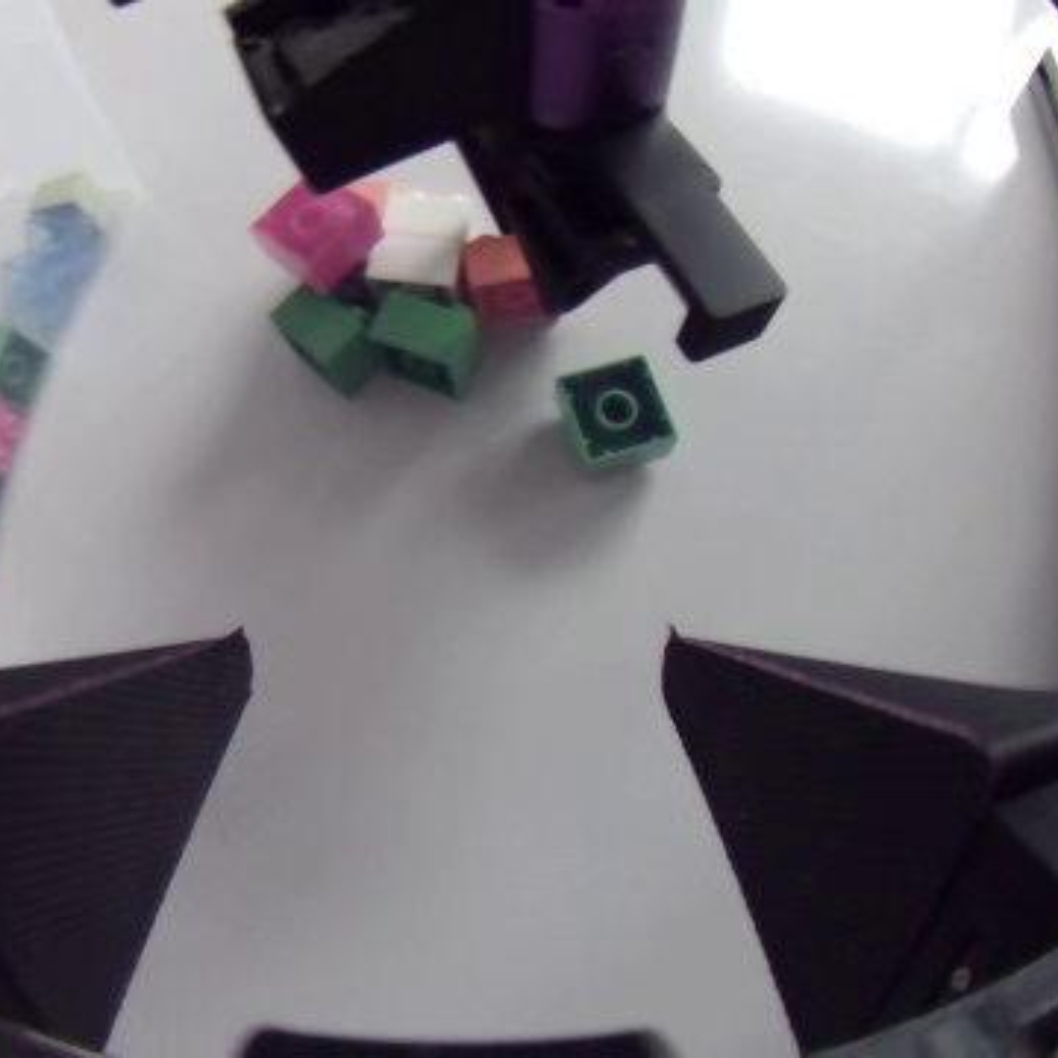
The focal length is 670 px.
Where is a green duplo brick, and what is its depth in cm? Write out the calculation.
Location: (321, 324)
Opposite edges: (290, 293), (371, 374)
Size in pixels = sqrt((371 - 290)^2 + (374 - 293)^2) = 115 px
Physical size: about 4.1 cm
Depth = focal length * physical size / size in pixels = 670 * 4.1 / 115 = 23.9 cm
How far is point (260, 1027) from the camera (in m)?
0.18
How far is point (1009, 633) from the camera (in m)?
0.19
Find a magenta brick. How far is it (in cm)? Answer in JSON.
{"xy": [321, 230], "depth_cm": 20.5}
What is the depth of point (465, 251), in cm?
22.1
